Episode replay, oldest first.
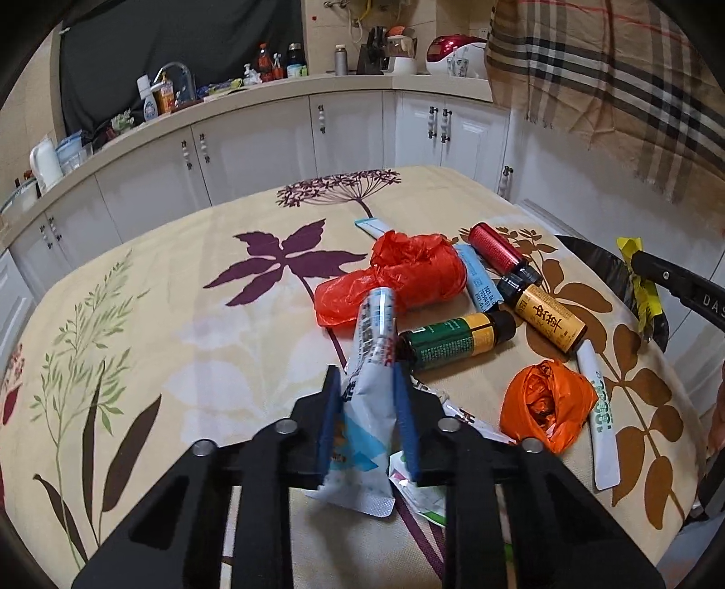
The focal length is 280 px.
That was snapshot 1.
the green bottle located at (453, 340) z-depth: 5.5 in
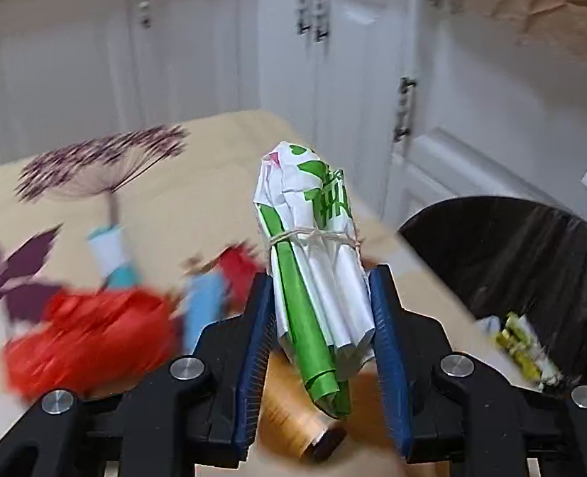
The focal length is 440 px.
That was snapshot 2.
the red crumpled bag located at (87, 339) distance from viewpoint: 7.3 in
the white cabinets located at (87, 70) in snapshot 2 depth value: 37.5 in
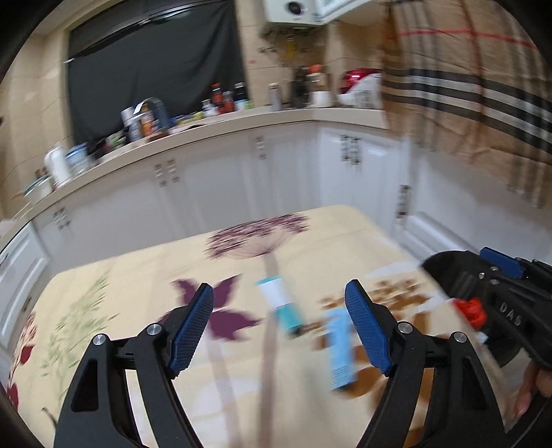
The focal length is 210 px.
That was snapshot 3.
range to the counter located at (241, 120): 34.5 in
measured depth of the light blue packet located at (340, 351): 6.1 in
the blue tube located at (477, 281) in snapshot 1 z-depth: 7.1 in
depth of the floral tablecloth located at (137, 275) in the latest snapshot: 11.4 in
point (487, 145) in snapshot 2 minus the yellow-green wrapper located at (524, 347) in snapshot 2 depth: 6.6 in
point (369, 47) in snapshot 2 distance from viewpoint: 29.0 in
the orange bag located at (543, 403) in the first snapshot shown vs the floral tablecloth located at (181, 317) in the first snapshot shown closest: the orange bag
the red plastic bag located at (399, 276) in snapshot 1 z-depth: 6.1 in
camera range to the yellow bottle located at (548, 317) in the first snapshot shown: 5.9 in
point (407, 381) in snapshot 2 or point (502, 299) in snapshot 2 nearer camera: point (407, 381) in snapshot 2
